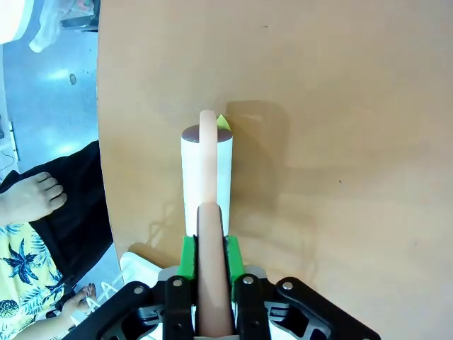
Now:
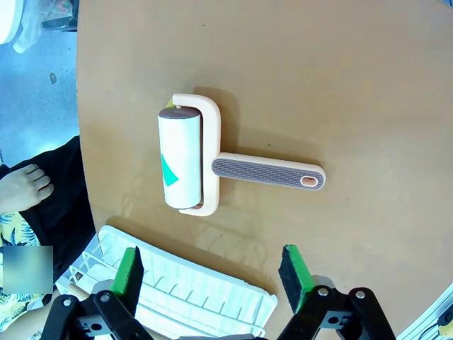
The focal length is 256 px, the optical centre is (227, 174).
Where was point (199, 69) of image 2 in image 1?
[258, 84]
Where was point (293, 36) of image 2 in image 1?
[381, 52]
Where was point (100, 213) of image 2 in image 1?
[123, 238]
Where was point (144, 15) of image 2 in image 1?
[184, 10]
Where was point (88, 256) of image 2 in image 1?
[109, 288]
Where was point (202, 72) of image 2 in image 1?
[262, 88]
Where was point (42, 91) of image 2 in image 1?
[61, 91]
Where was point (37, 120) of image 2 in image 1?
[56, 121]
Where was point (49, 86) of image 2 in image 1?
[69, 87]
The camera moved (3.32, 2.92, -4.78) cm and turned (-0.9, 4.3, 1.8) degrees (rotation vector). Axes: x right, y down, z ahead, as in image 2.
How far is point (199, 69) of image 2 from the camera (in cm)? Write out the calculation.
Match in image 1: (258, 84)
Lens distortion: too large to triangulate
Depth by eye ≈ 22.8 cm
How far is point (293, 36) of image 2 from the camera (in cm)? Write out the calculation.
Match in image 1: (381, 52)
Lens distortion: too large to triangulate
Depth by eye ≈ 18.5 cm
